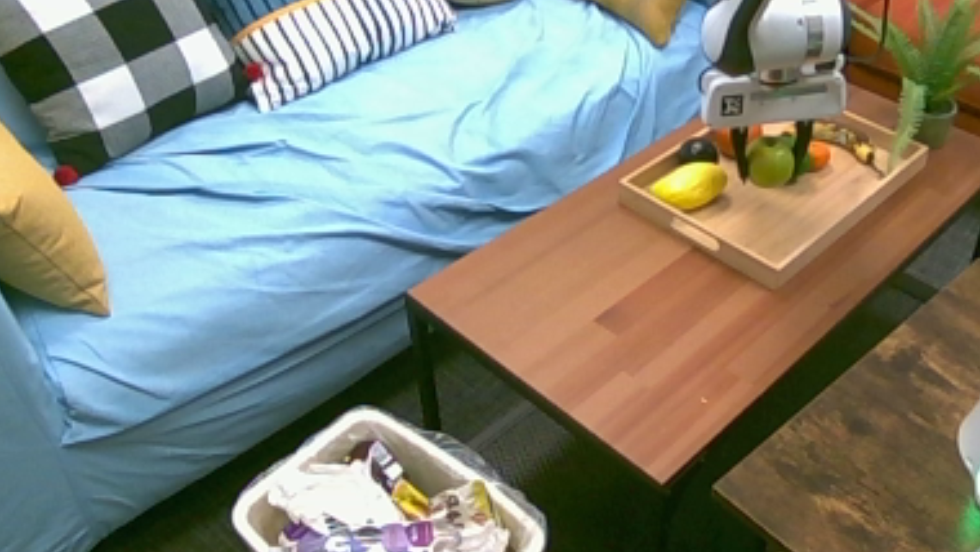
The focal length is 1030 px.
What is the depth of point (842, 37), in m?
1.221
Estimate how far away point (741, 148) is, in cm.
142.5
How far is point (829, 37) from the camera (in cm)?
121.5
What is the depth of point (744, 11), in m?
1.157
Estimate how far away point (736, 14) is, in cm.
117.5
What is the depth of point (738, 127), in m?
1.407
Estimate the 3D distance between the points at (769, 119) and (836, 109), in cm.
9.4
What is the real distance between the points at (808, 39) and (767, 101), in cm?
18.6
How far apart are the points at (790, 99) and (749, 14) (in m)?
0.264
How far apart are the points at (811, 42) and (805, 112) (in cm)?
20.4
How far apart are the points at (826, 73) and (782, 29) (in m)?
0.191
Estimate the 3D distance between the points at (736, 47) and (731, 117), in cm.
21.1
